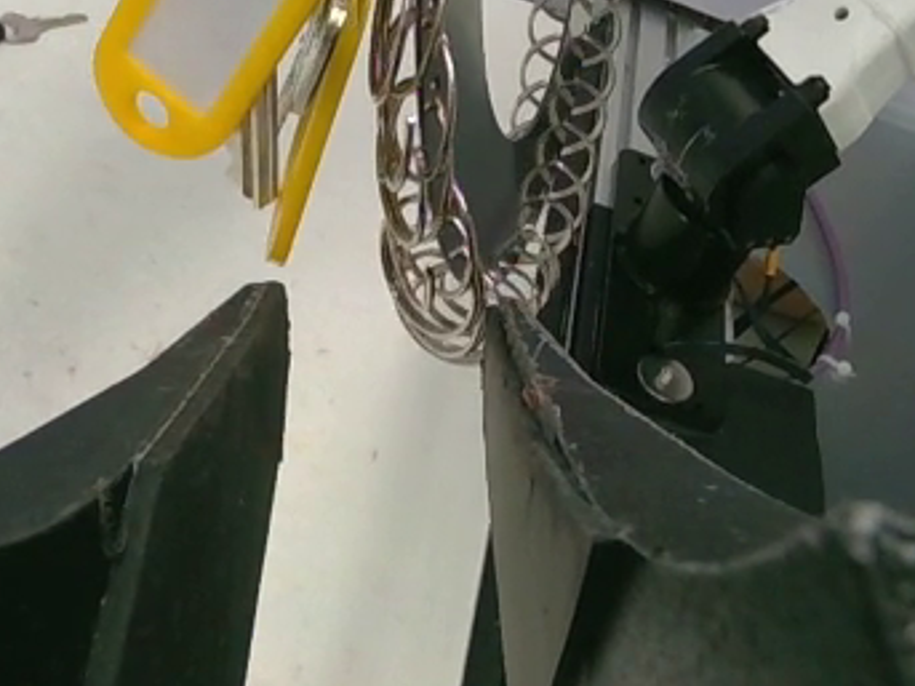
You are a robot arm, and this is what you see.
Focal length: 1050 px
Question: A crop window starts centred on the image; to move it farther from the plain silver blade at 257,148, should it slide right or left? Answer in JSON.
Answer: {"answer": "right"}

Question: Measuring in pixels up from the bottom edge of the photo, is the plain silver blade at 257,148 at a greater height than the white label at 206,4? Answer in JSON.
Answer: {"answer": "no"}

